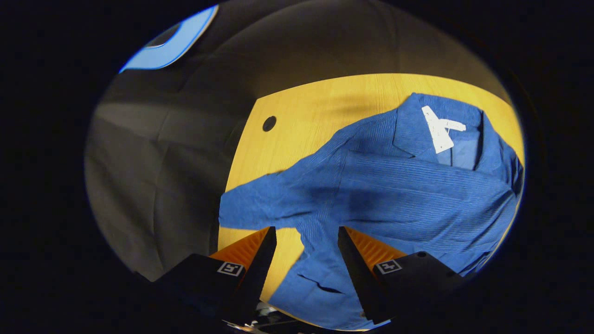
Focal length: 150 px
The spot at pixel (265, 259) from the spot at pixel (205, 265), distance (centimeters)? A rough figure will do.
Just about 5 cm.
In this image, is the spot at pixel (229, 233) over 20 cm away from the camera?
Yes
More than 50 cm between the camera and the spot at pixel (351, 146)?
No
